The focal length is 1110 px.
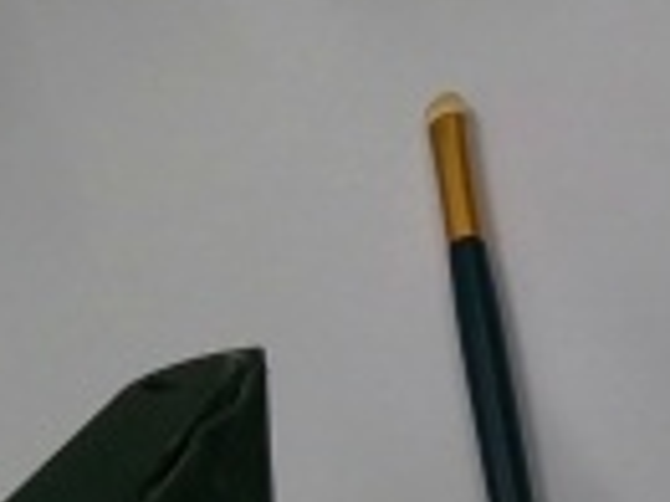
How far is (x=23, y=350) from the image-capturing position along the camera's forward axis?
0.232 metres

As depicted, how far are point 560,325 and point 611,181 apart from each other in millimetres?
35

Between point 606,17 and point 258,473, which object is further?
point 606,17

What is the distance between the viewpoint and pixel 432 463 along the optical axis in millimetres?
186

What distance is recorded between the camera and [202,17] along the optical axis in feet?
0.939

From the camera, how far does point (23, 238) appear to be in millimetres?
254

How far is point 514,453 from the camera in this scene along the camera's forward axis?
177 mm

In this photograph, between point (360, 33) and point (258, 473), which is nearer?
point (258, 473)

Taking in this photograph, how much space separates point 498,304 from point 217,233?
6.6cm

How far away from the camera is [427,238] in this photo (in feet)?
0.716

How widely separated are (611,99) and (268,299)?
0.081 m

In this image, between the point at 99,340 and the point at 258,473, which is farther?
the point at 99,340

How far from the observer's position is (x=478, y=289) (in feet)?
0.648

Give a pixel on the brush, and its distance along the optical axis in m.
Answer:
(508, 489), 0.172 m

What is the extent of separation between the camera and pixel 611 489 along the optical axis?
17.2cm

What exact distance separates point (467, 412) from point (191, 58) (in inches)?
4.98

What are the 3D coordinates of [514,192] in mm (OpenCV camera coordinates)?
(36, -12, 219)

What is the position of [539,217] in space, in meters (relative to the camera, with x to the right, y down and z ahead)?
(0.040, -0.006, 0.213)
